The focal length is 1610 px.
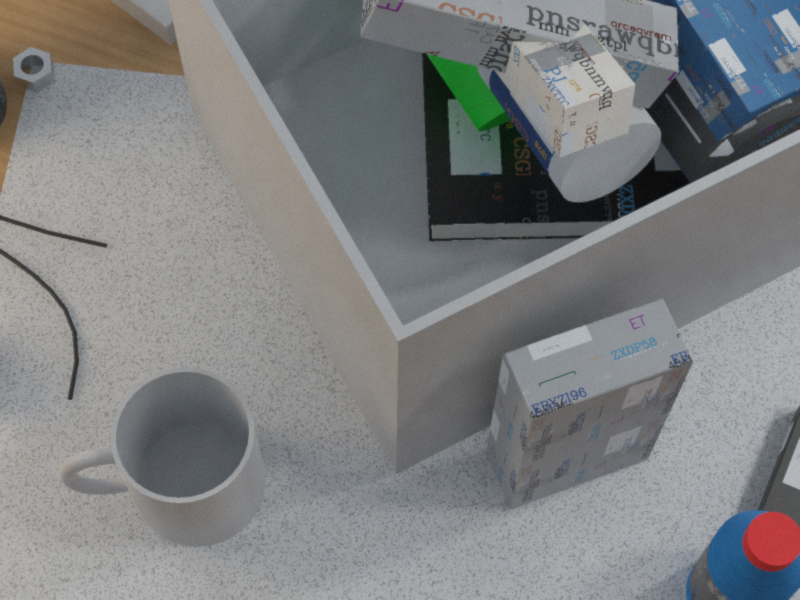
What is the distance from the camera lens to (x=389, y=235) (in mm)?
1084

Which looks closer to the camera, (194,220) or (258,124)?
(258,124)

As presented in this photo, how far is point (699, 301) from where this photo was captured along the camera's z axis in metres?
1.030

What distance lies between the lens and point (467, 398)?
95.9cm

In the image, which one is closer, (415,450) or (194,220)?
(415,450)

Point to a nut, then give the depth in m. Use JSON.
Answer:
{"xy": [33, 60], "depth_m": 1.134}

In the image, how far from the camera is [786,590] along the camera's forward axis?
0.896m

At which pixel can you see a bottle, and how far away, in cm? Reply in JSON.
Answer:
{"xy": [749, 560], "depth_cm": 88.3}

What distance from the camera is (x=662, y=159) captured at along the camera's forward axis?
3.545 feet

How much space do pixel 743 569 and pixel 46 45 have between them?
0.608m

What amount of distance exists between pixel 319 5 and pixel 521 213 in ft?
0.639

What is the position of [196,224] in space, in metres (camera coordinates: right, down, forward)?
(-0.138, -0.051, 1.090)

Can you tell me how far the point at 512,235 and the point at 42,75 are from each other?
0.346 metres

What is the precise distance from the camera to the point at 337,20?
43.55 inches

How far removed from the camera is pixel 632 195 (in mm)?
1069

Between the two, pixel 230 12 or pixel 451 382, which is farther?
pixel 230 12

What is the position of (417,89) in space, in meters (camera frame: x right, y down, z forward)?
(0.012, -0.148, 1.130)

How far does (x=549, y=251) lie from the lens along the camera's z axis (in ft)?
3.543

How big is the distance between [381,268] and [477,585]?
22.2 cm
